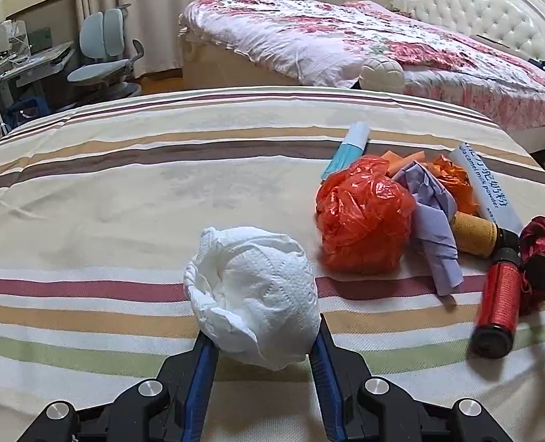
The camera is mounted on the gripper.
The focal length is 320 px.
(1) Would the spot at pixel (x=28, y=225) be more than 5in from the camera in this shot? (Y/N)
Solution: Y
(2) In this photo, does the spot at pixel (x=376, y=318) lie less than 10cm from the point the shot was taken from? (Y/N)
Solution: N
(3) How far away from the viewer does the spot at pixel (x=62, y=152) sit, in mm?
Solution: 279mm, roughly.
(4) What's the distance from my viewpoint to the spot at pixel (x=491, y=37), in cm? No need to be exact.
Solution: 164cm or so.
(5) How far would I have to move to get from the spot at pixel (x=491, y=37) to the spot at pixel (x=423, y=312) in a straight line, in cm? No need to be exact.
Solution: Approximately 260cm.
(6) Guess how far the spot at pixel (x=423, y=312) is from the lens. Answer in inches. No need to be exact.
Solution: About 6in.
